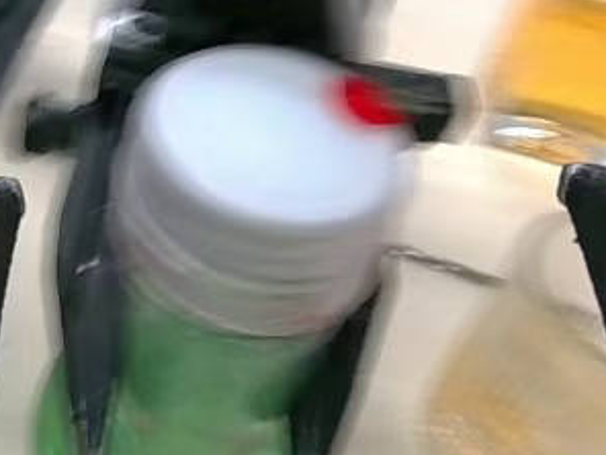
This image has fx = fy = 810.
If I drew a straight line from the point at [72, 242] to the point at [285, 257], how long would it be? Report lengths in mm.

52 mm

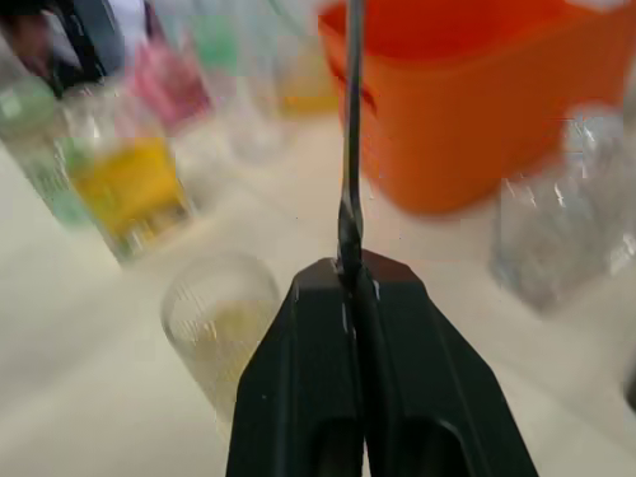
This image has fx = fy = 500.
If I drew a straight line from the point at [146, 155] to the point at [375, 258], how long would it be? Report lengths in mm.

392 mm

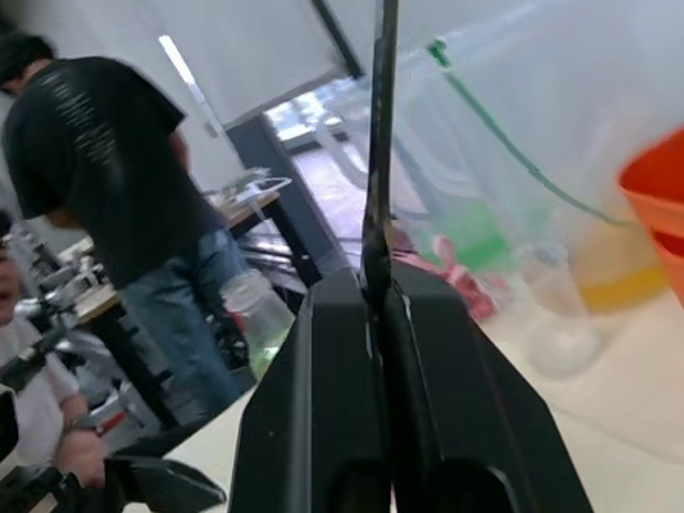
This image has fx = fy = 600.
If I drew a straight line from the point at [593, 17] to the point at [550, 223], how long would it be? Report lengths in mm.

184 mm

